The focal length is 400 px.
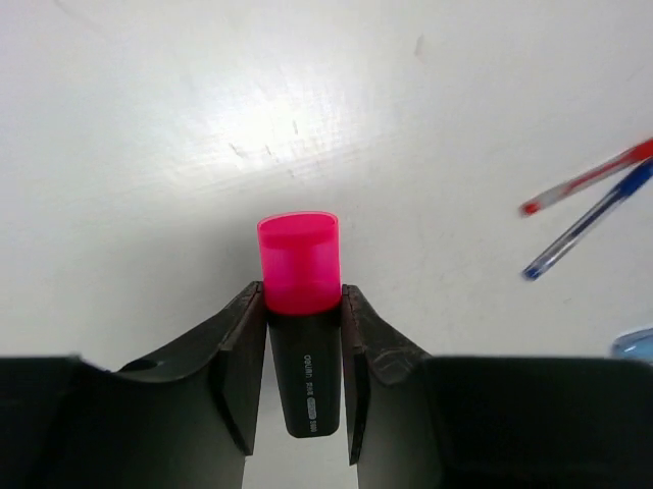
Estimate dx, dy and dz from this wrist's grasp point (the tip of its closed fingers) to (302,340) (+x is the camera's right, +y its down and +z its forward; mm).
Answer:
(0, 16, -7)

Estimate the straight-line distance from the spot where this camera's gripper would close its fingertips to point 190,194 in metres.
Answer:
0.12

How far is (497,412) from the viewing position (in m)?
0.03

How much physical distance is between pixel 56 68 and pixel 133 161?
0.195 ft

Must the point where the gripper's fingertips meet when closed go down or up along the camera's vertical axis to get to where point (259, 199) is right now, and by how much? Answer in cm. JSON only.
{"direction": "up", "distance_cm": 4.6}

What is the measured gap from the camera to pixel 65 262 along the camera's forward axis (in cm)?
22.5

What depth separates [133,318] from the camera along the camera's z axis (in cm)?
23.6

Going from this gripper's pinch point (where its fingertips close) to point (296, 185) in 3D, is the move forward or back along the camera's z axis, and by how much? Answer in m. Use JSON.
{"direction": "forward", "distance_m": 0.090}

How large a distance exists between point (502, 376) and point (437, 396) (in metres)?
0.01

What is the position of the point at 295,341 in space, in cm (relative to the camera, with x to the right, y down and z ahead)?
(-0.8, 3.3, 14.3)

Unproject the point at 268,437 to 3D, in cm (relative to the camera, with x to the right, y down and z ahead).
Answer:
(-3.3, 12.4, 26.1)

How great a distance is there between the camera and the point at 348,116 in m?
0.24

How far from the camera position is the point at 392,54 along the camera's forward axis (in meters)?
0.24

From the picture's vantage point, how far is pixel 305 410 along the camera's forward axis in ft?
0.53

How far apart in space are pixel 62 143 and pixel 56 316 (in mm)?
98

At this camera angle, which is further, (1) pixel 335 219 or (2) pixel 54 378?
(1) pixel 335 219

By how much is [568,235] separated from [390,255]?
12.9 cm

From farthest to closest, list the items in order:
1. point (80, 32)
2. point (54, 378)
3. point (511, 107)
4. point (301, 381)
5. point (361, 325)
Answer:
1. point (511, 107)
2. point (80, 32)
3. point (301, 381)
4. point (361, 325)
5. point (54, 378)

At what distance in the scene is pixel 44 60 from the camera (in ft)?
0.68

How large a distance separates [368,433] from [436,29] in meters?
0.24

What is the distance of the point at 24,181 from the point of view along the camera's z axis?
21.5cm

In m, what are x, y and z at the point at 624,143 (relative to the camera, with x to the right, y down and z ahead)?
(0.209, -0.072, 0.270)

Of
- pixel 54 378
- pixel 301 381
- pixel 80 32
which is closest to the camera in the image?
pixel 54 378

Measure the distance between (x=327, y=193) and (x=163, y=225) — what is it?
9.7 centimetres

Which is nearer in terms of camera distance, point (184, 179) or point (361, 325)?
point (361, 325)

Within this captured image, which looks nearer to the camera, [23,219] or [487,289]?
[23,219]

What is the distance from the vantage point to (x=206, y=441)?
7.7 cm
